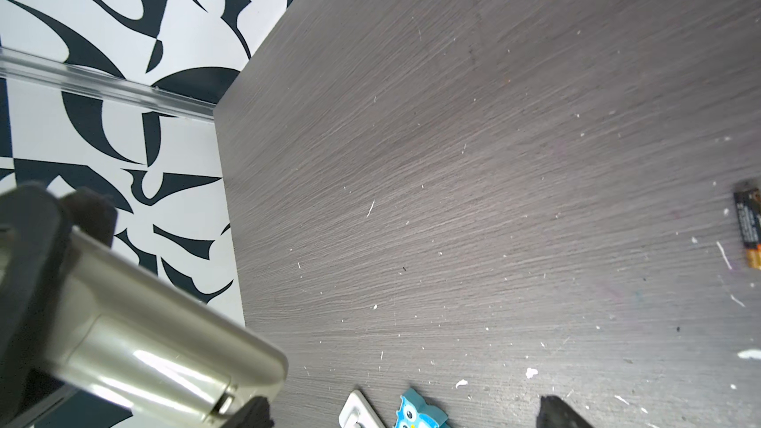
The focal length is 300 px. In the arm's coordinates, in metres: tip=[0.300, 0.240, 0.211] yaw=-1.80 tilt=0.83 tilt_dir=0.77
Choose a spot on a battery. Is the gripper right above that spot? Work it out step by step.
Battery: at (746, 196)
Spot straight below the gripper: (567, 295)
Offset right in the image: about 0.093 m
Offset up in the image: about 0.069 m
Image right, in the arm's axes = (cos(yaw), sin(yaw)) = (cos(-1.80), sin(-1.80)) = (-0.227, -0.974)
Image up, in the arm's axes = (-sin(yaw), cos(yaw)) = (0.974, -0.227)
Move = offset right * image right + offset up * image up = 0.093 * (-0.227, -0.974) + 0.069 * (0.974, -0.227) = (0.046, -0.106) m
Target = tip + move = (0.300, 0.240) + (0.046, -0.106) = (0.346, 0.134) m
Distance to move = sqrt(0.046^2 + (-0.106)^2) = 0.116 m
Lined up (within 0.02 m)? 0.116 >= 0.02, so no
